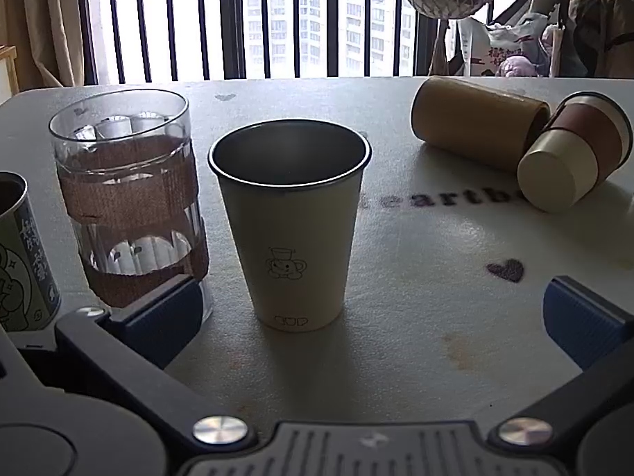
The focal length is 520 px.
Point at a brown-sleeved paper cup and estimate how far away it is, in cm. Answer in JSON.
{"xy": [574, 153], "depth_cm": 37.9}
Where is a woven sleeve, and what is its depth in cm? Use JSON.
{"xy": [127, 195], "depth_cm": 22.0}
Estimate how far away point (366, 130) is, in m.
0.537
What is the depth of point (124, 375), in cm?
7.3
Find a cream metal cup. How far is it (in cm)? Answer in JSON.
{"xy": [295, 221], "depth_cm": 23.6}
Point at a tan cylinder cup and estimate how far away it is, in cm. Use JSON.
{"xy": [478, 121], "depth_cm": 44.5}
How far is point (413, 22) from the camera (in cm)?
207.2
